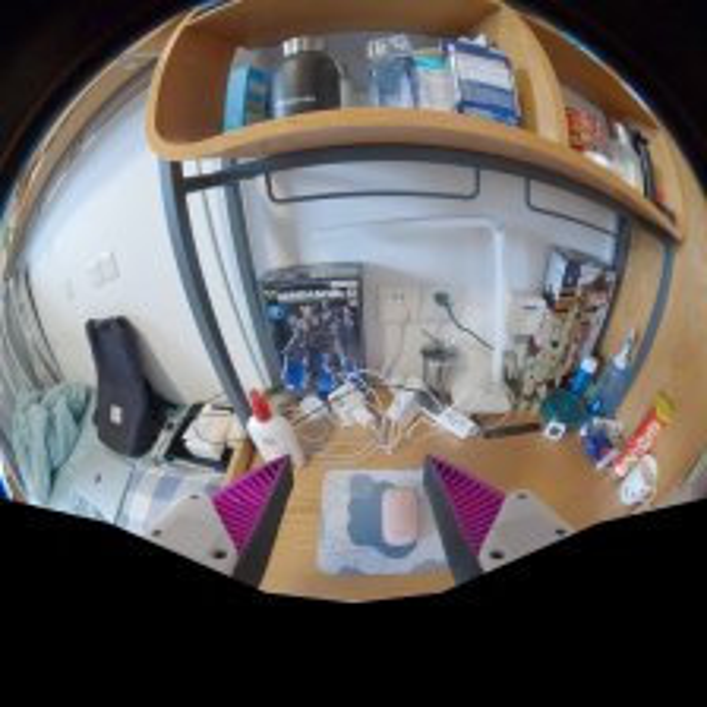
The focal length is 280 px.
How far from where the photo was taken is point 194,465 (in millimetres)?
639

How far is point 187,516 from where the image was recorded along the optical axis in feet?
0.251

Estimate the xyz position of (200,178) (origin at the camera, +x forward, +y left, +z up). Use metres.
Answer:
(0.286, 0.219, 0.248)

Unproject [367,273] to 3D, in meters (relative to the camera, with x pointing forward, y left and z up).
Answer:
(0.548, -0.028, 0.162)

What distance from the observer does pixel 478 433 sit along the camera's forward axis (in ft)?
1.788

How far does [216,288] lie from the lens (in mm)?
578

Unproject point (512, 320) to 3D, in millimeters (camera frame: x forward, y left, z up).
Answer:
(529, -346, 71)

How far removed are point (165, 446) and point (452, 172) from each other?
1046 millimetres

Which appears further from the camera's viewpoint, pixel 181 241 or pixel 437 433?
pixel 437 433

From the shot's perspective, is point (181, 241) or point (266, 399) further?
point (266, 399)

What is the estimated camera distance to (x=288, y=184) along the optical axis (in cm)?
44.4

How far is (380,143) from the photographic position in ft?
0.913

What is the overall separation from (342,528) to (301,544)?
7.9cm

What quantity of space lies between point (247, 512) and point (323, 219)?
50.9cm

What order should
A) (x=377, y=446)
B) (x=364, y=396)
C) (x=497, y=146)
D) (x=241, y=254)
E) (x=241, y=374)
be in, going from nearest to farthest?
(x=497, y=146) < (x=241, y=254) < (x=377, y=446) < (x=364, y=396) < (x=241, y=374)

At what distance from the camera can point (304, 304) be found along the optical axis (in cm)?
50.7

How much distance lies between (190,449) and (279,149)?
0.723m

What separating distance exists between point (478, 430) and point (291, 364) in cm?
43.9

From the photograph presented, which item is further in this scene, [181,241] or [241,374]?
[241,374]

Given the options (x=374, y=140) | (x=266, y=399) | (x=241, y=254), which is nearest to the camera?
(x=374, y=140)

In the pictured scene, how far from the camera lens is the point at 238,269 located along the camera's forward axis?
0.502 m

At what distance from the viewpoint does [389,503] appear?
0.411 meters

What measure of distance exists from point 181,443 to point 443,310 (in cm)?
83.2
